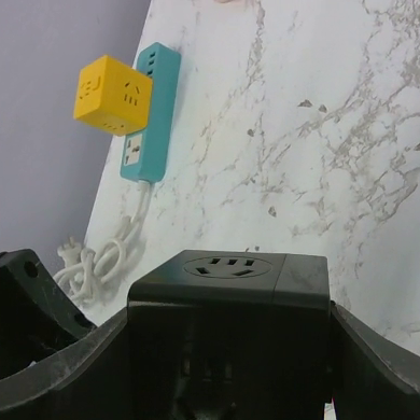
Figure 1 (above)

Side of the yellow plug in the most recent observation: left.
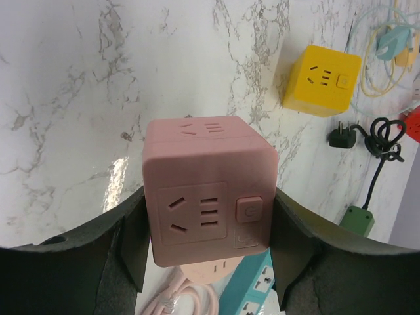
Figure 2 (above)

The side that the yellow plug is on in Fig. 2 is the right.
